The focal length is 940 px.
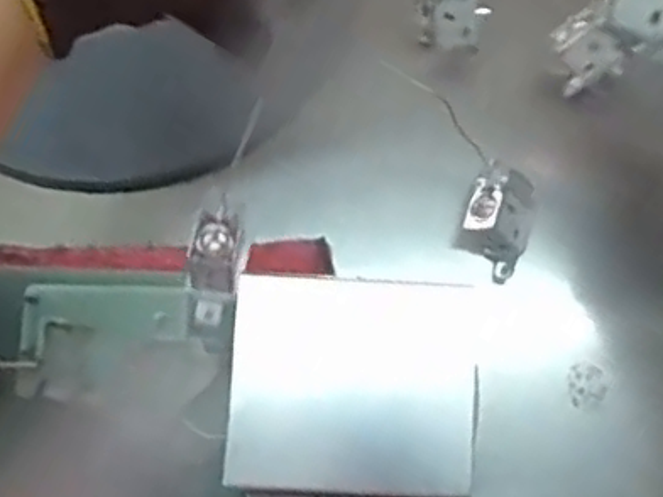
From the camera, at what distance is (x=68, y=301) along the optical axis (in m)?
0.529

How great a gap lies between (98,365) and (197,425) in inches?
2.62

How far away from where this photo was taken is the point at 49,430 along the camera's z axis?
0.562 metres

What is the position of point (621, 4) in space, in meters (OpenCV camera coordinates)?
(0.141, -0.119, 0.449)

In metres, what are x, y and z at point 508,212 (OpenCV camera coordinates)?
(0.105, -0.022, 0.552)

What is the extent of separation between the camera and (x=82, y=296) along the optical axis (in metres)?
0.529

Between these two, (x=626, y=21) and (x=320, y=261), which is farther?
(x=320, y=261)

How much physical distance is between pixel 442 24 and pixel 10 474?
36.8cm

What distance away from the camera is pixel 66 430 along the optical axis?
56.5 cm

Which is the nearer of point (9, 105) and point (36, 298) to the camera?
point (9, 105)

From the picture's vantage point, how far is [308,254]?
57.2 cm

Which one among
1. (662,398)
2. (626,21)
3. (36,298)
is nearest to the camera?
(626,21)

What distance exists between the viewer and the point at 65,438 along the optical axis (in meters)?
0.564

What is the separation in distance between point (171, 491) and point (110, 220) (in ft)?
0.978

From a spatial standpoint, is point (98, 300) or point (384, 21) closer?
point (98, 300)

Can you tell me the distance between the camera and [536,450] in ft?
2.026

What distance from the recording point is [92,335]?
1.740 ft

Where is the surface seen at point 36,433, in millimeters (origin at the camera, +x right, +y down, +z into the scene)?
(-173, 109, 561)

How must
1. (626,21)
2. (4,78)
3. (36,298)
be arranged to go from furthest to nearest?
1. (36,298)
2. (626,21)
3. (4,78)

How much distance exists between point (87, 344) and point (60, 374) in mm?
23

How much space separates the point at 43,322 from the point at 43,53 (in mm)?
179

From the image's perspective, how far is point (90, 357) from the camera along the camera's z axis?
1.745 feet

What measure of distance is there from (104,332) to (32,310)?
40 millimetres
